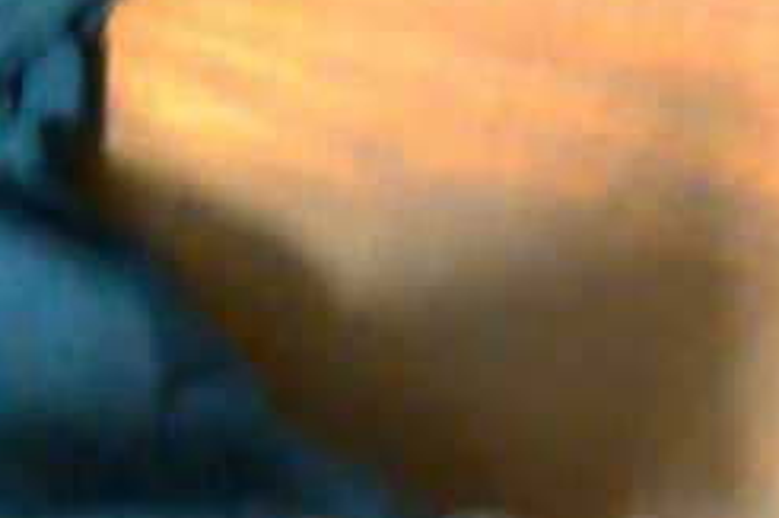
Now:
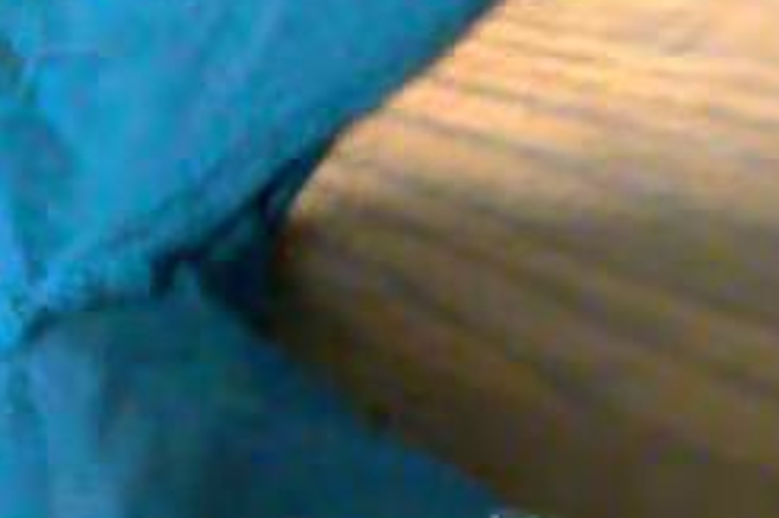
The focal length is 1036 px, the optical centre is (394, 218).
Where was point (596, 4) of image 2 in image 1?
out of view
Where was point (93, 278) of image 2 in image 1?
out of view
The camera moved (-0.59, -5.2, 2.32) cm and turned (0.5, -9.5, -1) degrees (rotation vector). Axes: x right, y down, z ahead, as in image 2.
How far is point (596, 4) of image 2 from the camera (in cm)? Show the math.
In image 1: out of view, so can't triangulate
Estimated depth ≈ 25.2 cm
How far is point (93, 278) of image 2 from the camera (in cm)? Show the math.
In image 1: out of view, so can't triangulate
Estimated depth ≈ 31.3 cm
